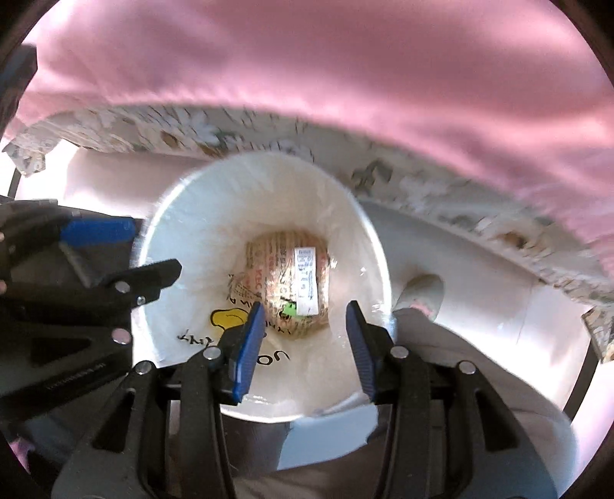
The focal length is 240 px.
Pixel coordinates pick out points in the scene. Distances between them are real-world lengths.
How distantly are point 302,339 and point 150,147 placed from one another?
0.37 m

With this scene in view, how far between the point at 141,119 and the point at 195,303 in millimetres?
232

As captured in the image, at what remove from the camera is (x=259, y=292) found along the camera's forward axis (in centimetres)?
46.1

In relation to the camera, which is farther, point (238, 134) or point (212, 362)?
point (238, 134)

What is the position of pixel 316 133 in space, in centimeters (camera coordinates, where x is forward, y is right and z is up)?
(14.9, 0.9, 8.2)

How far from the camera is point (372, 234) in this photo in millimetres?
181

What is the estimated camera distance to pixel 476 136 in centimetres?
6.3

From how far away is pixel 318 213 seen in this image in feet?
0.92

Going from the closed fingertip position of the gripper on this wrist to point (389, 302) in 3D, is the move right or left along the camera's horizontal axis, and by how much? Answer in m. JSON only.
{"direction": "right", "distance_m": 0.066}

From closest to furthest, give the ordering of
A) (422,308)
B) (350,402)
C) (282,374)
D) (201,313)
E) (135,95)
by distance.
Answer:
(135,95) → (350,402) → (282,374) → (201,313) → (422,308)

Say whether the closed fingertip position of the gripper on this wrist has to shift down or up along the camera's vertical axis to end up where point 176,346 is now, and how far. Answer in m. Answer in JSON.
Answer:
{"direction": "down", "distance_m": 0.069}

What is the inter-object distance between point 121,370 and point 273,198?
0.802 ft

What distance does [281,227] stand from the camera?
1.376 ft

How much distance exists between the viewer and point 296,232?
44.8cm

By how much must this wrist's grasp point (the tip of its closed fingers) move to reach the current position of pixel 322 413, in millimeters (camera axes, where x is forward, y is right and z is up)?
(39, 15, -103)

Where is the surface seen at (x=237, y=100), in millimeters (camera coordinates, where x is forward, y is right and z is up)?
(93, -32, 72)

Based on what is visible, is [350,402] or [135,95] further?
[350,402]

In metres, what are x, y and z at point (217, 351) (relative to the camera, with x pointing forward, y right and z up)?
(0.077, -0.032, -0.037)

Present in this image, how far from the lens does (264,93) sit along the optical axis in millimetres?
86

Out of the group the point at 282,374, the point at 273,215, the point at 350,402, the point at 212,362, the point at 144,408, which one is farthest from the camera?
the point at 273,215

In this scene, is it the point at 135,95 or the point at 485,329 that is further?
the point at 485,329

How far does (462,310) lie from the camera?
0.42 m

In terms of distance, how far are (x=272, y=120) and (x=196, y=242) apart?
0.17m

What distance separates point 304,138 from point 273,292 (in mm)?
345

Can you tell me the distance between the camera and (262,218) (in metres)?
0.35

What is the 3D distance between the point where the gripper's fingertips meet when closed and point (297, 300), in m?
0.30

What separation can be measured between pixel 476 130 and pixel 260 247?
425 millimetres
